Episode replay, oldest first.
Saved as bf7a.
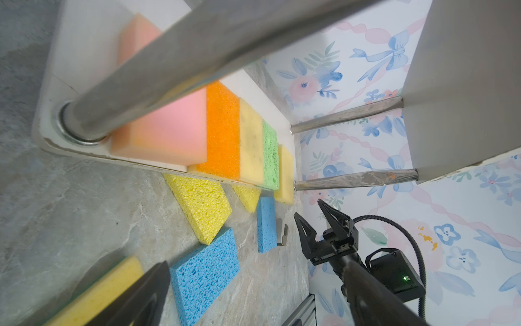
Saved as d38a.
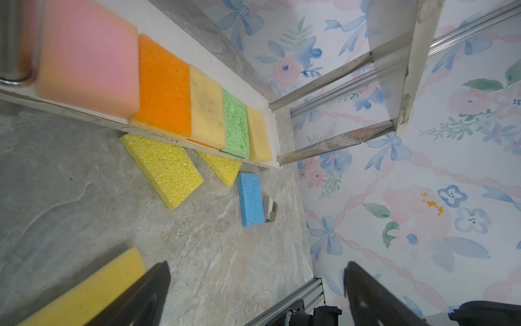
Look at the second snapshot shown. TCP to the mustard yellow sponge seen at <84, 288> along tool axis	1.9 in
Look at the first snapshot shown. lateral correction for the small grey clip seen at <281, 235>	Right by 2.6 in
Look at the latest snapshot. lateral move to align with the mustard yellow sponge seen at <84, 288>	Left by 6.8 in
